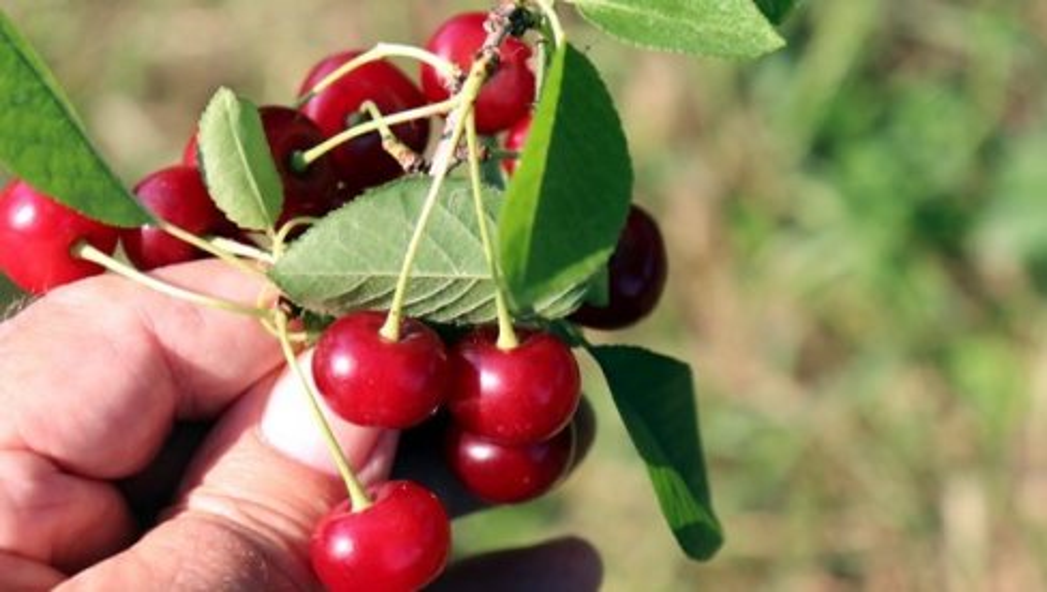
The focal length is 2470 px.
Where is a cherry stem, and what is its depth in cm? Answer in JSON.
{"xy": [438, 183], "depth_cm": 31.7}
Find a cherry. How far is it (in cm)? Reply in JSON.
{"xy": [348, 112], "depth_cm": 37.1}
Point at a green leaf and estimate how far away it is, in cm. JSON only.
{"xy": [378, 258], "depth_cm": 32.8}
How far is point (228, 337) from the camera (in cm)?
36.2
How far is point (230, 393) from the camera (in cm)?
37.0
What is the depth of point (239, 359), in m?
0.364
